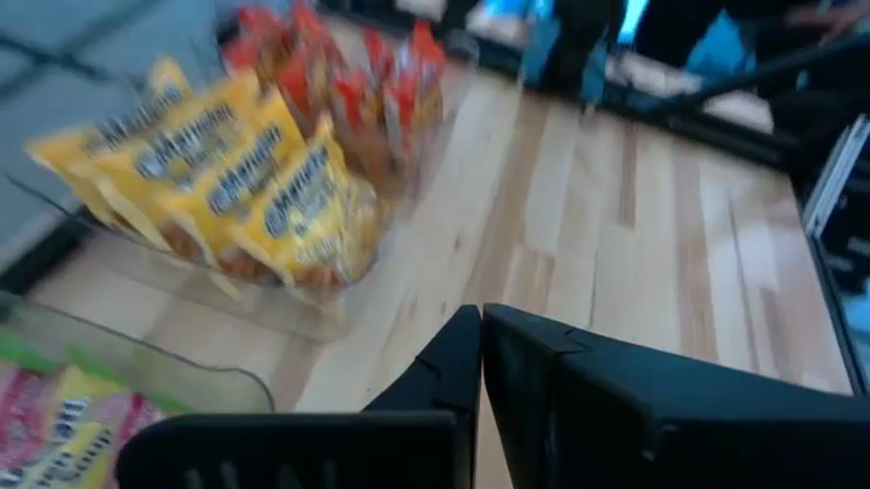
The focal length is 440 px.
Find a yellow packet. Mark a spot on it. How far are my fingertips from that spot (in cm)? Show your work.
Where the fingertips would meet: pixel (479, 326), depth: about 11.0 cm
Yellow packet: pixel (155, 165), depth: about 32.3 cm
Forward = object depth - fingertip depth = 32.3 - 11.0 = 21.3 cm
Right of the fingertips: about -22.0 cm
Down from the fingertips: about -8.1 cm
Total distance = sqrt(forward^2 + right^2 + down^2) = sqrt(21.3^2 + (-22.0)^2 + (-8.1)^2) = 31.7 cm
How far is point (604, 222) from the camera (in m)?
0.518
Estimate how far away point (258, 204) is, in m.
0.318
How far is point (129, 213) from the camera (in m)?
0.333
